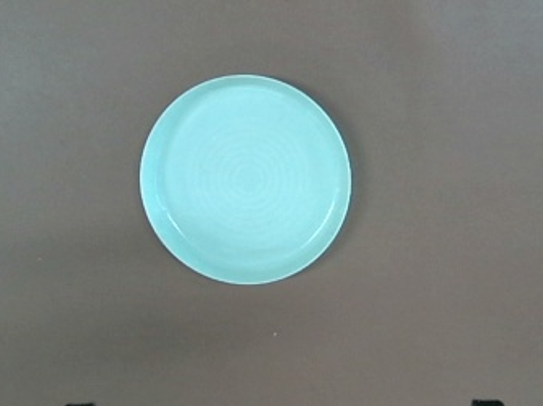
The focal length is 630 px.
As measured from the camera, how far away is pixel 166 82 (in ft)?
1.843

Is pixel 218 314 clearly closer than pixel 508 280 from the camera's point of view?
No

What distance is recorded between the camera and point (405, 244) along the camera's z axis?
0.563m

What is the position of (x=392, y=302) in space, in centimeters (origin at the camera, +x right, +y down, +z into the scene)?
(11.1, 9.1, 57.3)

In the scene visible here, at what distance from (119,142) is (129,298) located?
14.5 cm

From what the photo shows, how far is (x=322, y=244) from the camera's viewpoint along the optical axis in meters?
0.564

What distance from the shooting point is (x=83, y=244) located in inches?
23.49

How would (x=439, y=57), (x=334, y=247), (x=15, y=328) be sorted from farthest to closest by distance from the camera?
(x=15, y=328) > (x=334, y=247) > (x=439, y=57)

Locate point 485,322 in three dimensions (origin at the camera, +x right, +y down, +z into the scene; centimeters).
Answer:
(19.6, 10.9, 56.6)

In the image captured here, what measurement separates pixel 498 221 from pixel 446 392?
16.8 cm

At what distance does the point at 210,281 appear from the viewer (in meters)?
0.589

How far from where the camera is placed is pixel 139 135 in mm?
573

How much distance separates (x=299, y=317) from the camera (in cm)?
58.5

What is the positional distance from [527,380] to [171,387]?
1.093 ft

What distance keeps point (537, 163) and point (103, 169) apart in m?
0.388

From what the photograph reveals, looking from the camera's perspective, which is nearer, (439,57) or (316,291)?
(439,57)

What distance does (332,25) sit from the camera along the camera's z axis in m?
0.537

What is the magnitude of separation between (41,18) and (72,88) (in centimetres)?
6.6

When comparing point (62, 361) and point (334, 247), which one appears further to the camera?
point (62, 361)

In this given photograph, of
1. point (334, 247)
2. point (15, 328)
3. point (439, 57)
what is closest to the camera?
point (439, 57)

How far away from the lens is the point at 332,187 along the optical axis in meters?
0.558

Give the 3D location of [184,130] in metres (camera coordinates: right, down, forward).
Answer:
(-0.076, -0.064, 0.565)

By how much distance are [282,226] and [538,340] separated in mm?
258
